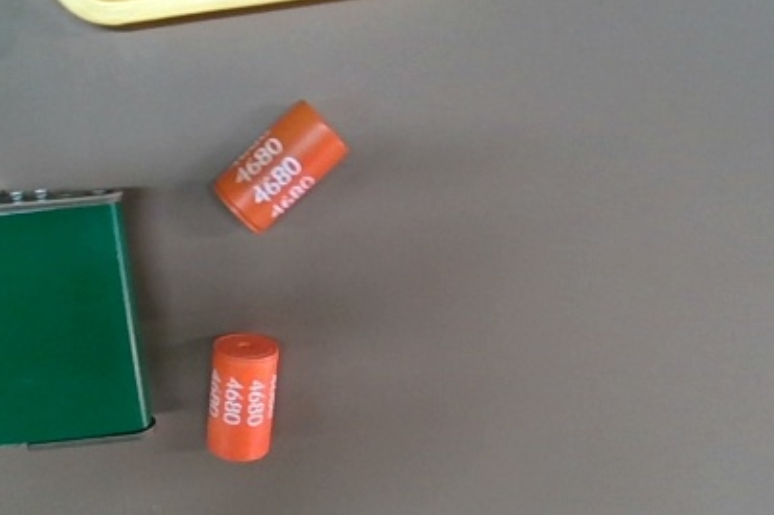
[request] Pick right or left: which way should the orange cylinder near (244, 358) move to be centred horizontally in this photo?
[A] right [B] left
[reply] A
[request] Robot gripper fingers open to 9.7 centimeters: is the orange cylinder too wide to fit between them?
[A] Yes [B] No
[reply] B
